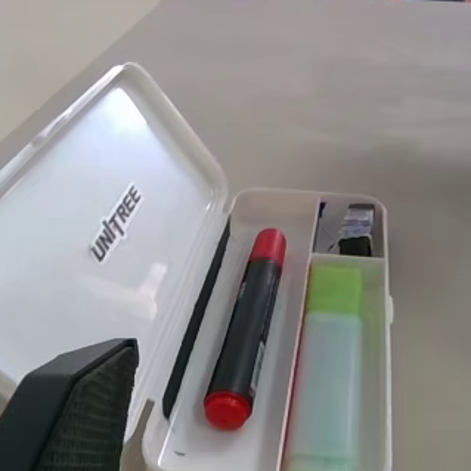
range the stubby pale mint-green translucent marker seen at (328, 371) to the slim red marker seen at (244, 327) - 4 centimeters
